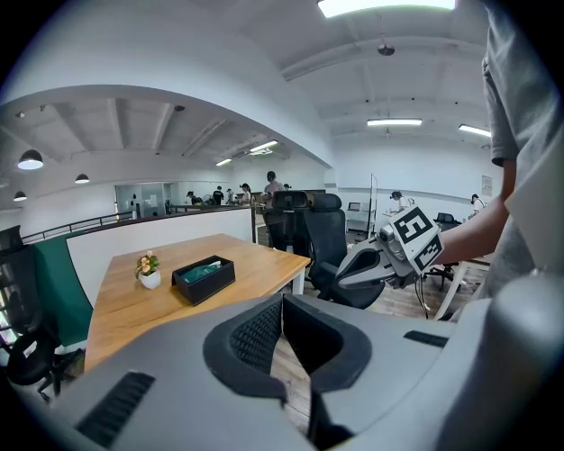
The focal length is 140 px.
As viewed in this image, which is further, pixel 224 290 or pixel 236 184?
pixel 236 184

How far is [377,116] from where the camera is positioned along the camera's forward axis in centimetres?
231.3

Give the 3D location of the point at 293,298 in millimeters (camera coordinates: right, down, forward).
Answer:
(9, 57, 99)

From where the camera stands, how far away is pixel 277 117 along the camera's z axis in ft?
6.065

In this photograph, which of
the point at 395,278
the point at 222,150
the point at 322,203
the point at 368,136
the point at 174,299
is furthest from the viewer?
the point at 222,150

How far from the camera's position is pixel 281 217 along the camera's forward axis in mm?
1254

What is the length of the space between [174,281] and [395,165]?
4.851 metres

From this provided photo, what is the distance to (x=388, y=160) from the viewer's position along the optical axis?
10.100ft

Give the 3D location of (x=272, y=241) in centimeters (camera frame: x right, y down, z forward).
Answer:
(-10.0, 17.2, 142.3)

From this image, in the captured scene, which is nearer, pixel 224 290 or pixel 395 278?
pixel 395 278

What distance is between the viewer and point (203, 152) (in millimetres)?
5063

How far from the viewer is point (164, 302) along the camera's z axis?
1.170 feet

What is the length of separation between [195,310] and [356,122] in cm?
451.2

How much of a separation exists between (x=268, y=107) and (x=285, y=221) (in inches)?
71.69

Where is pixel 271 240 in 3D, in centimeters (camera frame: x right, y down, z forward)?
(-10.9, 16.2, 142.2)

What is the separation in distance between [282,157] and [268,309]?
544.8 centimetres

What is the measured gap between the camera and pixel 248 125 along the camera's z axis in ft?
5.427

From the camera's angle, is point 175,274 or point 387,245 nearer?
point 387,245

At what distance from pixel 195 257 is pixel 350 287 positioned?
86.6 centimetres

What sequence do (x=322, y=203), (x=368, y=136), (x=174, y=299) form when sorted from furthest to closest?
(x=368, y=136) → (x=322, y=203) → (x=174, y=299)

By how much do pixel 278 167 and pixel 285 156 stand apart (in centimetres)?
50.6

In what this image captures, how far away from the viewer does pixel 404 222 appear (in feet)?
0.597

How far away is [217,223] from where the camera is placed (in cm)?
132.1
